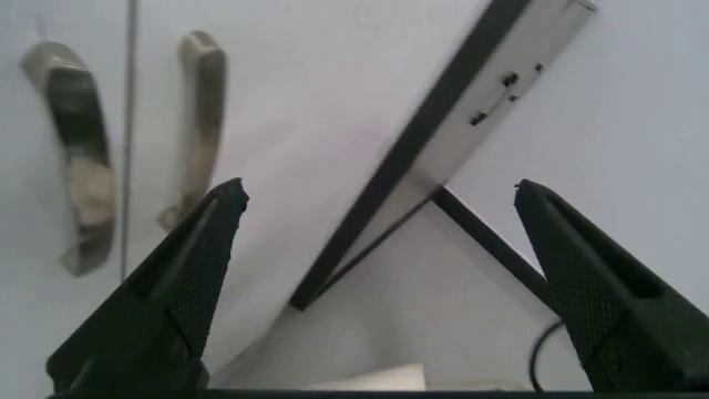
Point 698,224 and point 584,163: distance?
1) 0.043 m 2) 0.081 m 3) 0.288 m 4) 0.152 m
3) 0.288 m
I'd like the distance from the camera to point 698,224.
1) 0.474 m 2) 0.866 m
2) 0.866 m
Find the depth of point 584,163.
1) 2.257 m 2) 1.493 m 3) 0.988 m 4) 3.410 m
3) 0.988 m
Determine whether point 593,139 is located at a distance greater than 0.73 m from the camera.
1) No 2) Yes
2) Yes
